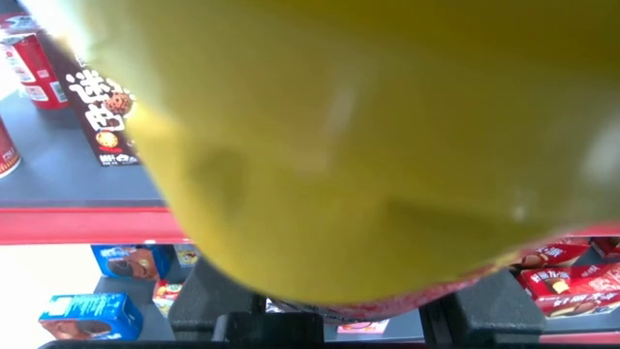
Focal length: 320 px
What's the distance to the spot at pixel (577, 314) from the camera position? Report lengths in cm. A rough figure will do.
approx. 67 centimetres
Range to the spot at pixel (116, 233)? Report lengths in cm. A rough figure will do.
approx. 32 centimetres
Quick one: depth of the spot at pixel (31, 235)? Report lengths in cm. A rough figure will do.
approx. 32 centimetres
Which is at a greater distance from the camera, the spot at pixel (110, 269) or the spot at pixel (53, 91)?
the spot at pixel (110, 269)
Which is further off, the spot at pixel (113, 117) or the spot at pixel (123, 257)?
the spot at pixel (123, 257)
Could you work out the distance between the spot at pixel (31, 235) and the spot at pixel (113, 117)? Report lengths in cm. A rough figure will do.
approx. 14 centimetres
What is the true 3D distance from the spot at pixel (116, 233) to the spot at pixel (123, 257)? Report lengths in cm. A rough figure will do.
approx. 33 centimetres
